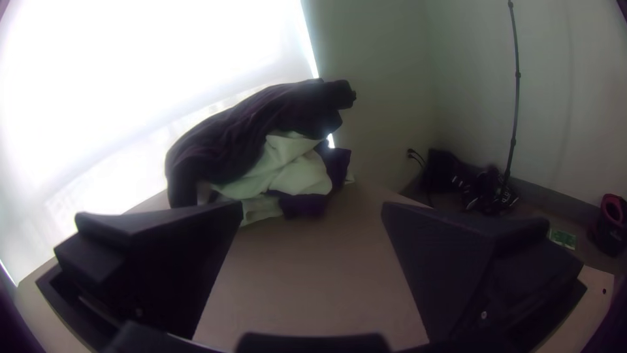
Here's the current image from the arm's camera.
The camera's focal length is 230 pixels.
Estimate how far from the lens the spot at <155, 208> is. Answer in a sentence. Answer: I'd estimate 15.0 in.
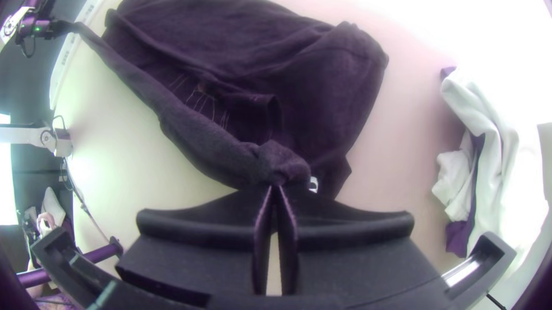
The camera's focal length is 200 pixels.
Estimate how far from the lens the spot at <319, 30> is. Answer in a sentence. Answer: I'd estimate 8.6 in.
